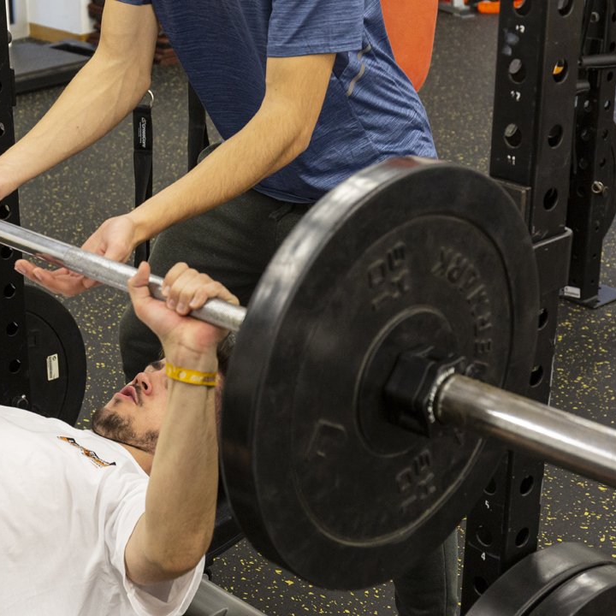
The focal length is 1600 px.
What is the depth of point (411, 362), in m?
1.587
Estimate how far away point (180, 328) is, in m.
1.653
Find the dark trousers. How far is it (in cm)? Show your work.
Position in the image: (239, 271)
Edges: (203, 152), (446, 613)
Apparent size = √((446 - 203)² + (613 - 152)²) = 521 px
Actual size ≈ 74.0 cm
Distance = focal length × actual size / apparent size = 1600 × 74.0 / 521 = 227.3 cm
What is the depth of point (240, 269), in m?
2.288
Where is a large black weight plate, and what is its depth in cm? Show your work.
Position in the image: (346, 355)
Edges: (297, 572), (451, 164)
Apparent size = √((451 - 297)² + (572 - 164)²) = 436 px
Actual size ≈ 42.6 cm
Distance = focal length × actual size / apparent size = 1600 × 42.6 / 436 = 156.3 cm
